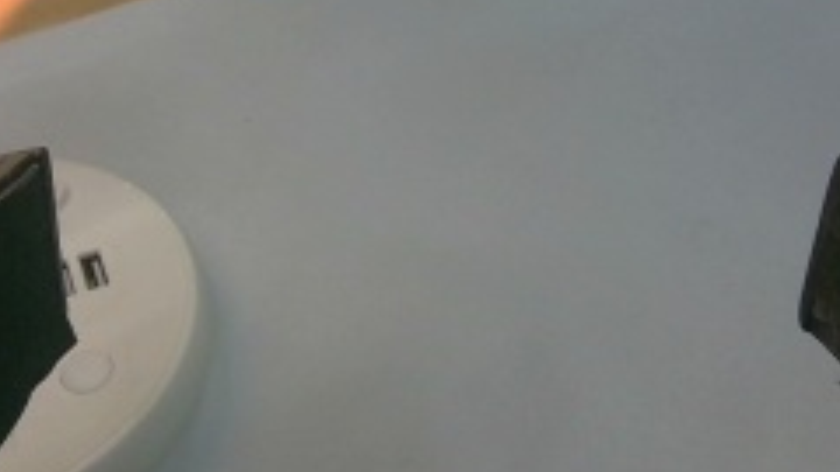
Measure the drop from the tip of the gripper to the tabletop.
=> about 113 mm
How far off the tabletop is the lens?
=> about 194 mm
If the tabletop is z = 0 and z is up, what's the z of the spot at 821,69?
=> about 0 mm
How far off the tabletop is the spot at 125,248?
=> about 28 mm
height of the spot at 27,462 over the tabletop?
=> about 28 mm
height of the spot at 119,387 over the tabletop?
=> about 28 mm
